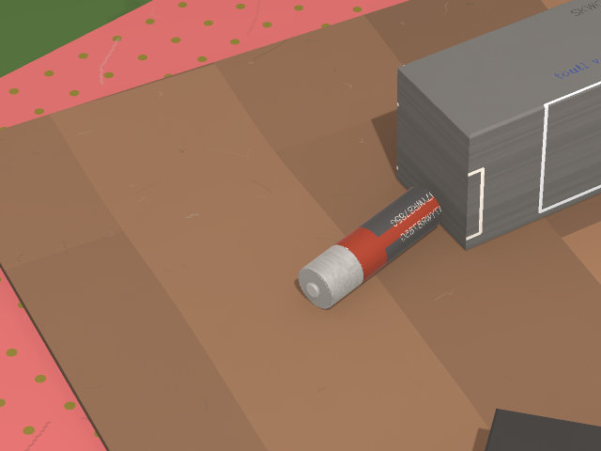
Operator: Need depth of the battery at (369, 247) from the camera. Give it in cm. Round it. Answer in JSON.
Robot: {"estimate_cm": 67}
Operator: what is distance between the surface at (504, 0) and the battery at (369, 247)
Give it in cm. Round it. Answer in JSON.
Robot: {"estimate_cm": 15}
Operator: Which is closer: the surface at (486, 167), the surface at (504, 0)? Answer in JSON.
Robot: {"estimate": "surface at (486, 167)"}
